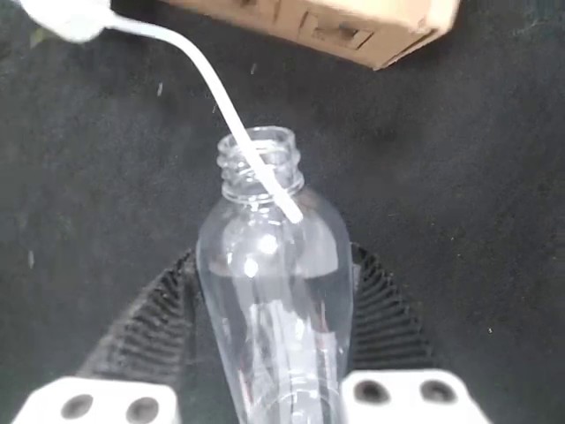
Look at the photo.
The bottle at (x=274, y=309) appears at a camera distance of 110 millimetres.
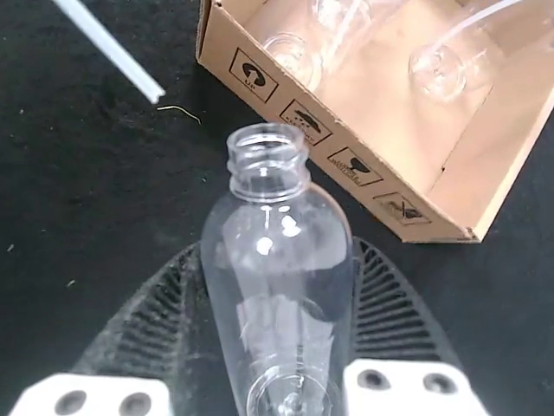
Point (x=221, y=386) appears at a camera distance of 186 millimetres.
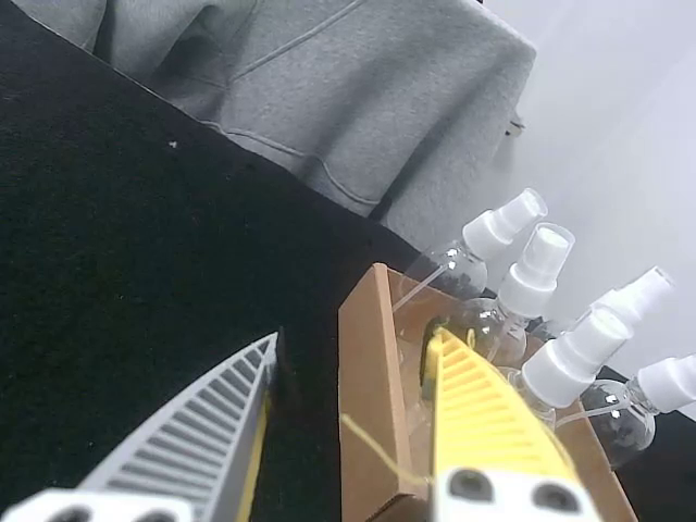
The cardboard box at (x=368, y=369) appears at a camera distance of 268 millimetres.
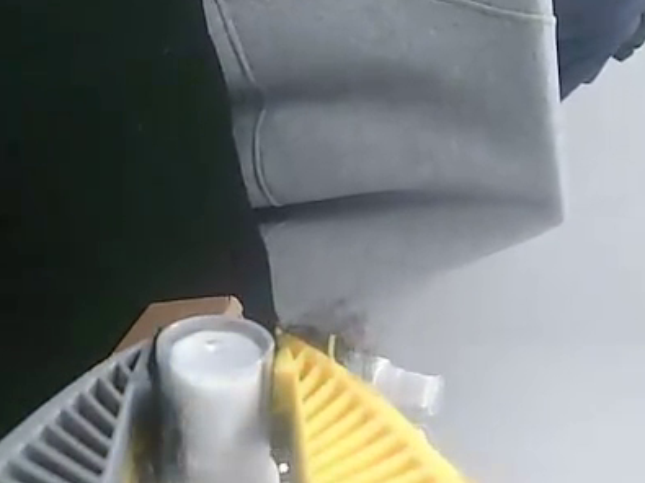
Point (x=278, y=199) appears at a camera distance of 740 millimetres.
